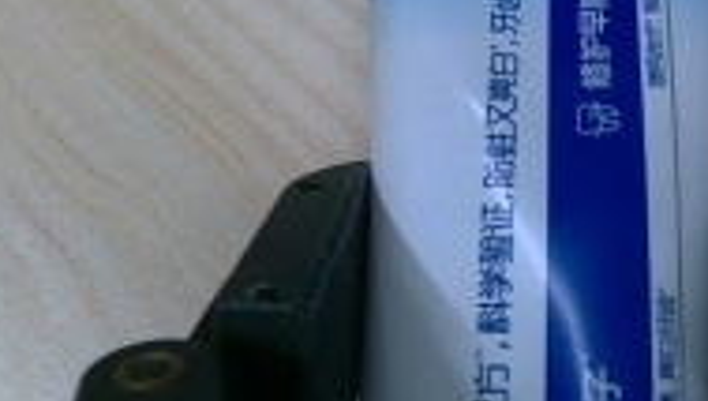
From the viewpoint of this photo, point (560, 241) is 8 cm away.
The distance between the lens and point (545, 230) is 8 cm.
Of the two, point (676, 249) and point (327, 54), the one nearest the camera is point (676, 249).
Point (477, 305) lies at roughly 8 cm from the camera.
Point (560, 249) has a depth from the camera of 8 cm.
Seen from the camera, point (376, 387) lies at a depth of 8 cm.
Straight-line distance, point (376, 387) to point (560, 249): 2 cm.
